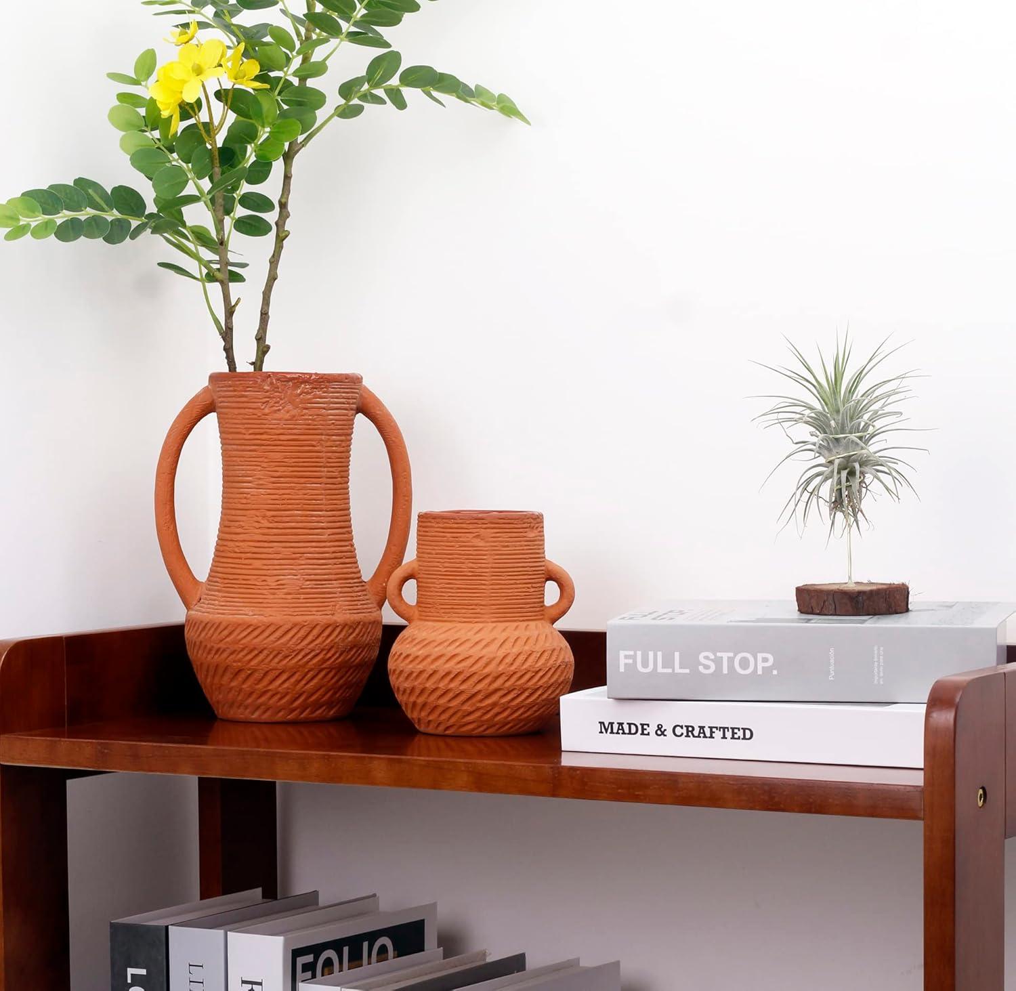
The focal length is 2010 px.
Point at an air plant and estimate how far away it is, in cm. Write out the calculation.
Position in the image: (842, 437)
Edges: (847, 335), (849, 582)
Size in the image = √((849 - 847)² + (582 - 335)²) = 247 px
True size ≈ 17.9 cm
Distance = focal length · true size / size in the image = 2010 · 17.9 / 247 = 145.7 cm
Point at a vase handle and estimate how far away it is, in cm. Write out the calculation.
Position in the image: (168, 497)
Edges: (184, 603), (206, 385)
Size in the image = √((206 - 184)² + (603 - 385)²) = 219 px
True size ≈ 17.8 cm
Distance = focal length · true size / size in the image = 2010 · 17.8 / 219 = 163.4 cm
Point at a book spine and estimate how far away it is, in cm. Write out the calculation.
Position in the image: (790, 662)
Edges: (607, 665), (1003, 659)
Size in the image = √((1003 - 607)² + (665 - 659)²) = 396 px
True size ≈ 26.5 cm
Distance = focal length · true size / size in the image = 2010 · 26.5 / 396 = 134.5 cm
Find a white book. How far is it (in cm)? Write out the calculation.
Position in the image: (747, 730)
Edges: (561, 721), (924, 736)
Size in the image = √((924 - 561)² + (736 - 721)²) = 363 px
True size ≈ 24.3 cm
Distance = focal length · true size / size in the image = 2010 · 24.3 / 363 = 134.6 cm
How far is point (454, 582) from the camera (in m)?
1.497
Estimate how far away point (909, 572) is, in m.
1.601
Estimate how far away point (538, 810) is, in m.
1.748
